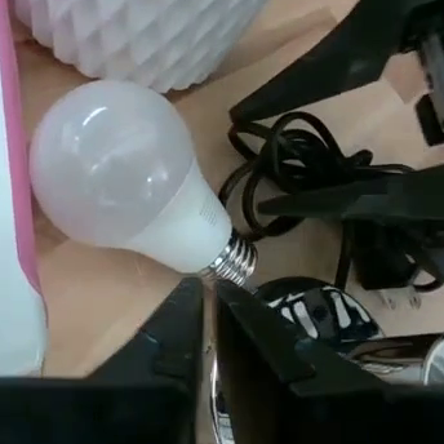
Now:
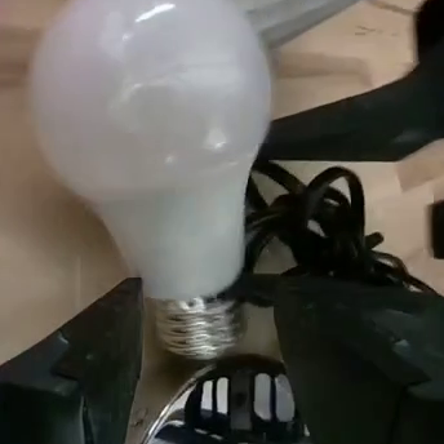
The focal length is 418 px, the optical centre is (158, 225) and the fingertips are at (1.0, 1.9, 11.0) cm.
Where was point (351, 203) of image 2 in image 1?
[320, 135]
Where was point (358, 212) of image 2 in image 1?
[329, 141]
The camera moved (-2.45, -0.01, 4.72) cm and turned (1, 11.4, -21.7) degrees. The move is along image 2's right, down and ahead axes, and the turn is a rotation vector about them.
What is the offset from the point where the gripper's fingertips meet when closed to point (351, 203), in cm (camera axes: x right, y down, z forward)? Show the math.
Match in image 1: (320, 135)
Lens distortion: small
Without the rotation = (320, 135) rotated by (-1, -11.4, 21.7) degrees = (250, 195)
Shift in x = 250 − 351 = -101 px
Pixels from centre = 250 − 158 = 92 px
Depth = (focal length × move right − pixels from centre × move ahead) ÷ shift = (418 × (-2.45) − 92 × 4.72) ÷ (-101) = (-1024.1 − 434.24) ÷ (-101) = -1458.34 ÷ (-101) = 14.4 cm
Right of the camera = (x − centre x) × depth ÷ focal length = (351 − 158) × 14.4 ÷ 418 = 6.6 cm
Down from the camera = (y − centre y) × depth ÷ focal length = (203 − 225) × 14.4 ÷ 418 = -0.8 cm
Offset = (right, down, depth) − fingertips = (6.6, -0.8, 14.4) − (1.0, 1.9, 11.0) = (5.6, -2.7, 3.4) cm
Between the fingers? no
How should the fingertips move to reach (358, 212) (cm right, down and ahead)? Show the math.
Match in image 1: (329, 141)
Lens distortion: small
Without the rotation = (329, 141) rotated by (-1, -11.4, 21.7) degrees = (256, 203)
Shift in x = 256 − 358 = -102 px
Pixels from centre = 256 − 158 = 98 px
Depth = (focal length × move right − pixels from centre × move ahead) ÷ shift = (418 × (-2.45) − 98 × 4.72) ÷ (-102) = (-1024.1 − 462.56) ÷ (-102) = -1486.66 ÷ (-102) = 14.6 cm
Right of the camera = (x − centre x) × depth ÷ focal length = (358 − 158) × 14.6 ÷ 418 = 7.0 cm
Down from the camera = (y − centre y) × depth ÷ focal length = (212 − 225) × 14.6 ÷ 418 = -0.5 cm
Offset = (right, down, depth) − fingertips = (7.0, -0.5, 14.6) − (1.0, 1.9, 11.0) = (6.0, -2.4, 3.6) cm
Between the fingers? no
